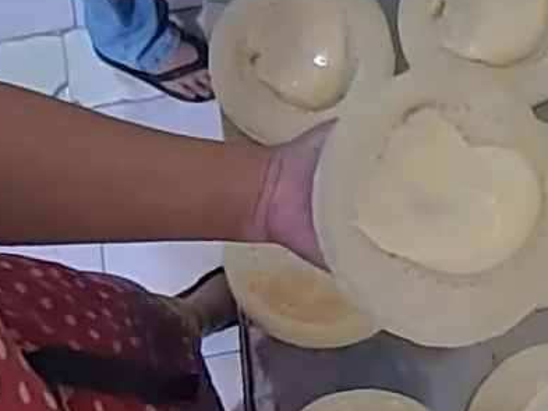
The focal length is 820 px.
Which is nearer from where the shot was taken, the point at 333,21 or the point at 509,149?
the point at 509,149

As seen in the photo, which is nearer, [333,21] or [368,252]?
[368,252]

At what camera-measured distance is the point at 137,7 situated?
1367mm

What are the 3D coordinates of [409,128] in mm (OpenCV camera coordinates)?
(70, -40, 423)

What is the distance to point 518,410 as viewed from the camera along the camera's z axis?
1.883 ft

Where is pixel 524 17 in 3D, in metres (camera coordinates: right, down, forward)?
(0.199, -0.150, 0.641)

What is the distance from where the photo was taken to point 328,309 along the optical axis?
1.968ft

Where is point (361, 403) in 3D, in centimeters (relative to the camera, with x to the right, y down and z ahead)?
(6.4, 14.5, 59.2)

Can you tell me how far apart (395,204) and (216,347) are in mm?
914

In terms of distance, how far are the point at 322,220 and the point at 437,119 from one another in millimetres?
82

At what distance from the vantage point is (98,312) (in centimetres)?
63.5

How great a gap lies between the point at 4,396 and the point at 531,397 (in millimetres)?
391

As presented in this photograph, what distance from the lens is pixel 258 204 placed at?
0.443 meters

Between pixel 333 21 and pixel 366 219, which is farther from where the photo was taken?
pixel 333 21

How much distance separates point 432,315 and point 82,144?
19.8 cm

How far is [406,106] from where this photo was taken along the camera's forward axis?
1.408 feet

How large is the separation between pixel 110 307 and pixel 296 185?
28.2 cm

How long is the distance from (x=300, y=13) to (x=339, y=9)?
3.1cm

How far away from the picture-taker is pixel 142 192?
44.0cm

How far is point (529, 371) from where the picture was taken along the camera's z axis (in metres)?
0.587

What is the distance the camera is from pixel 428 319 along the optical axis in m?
0.415
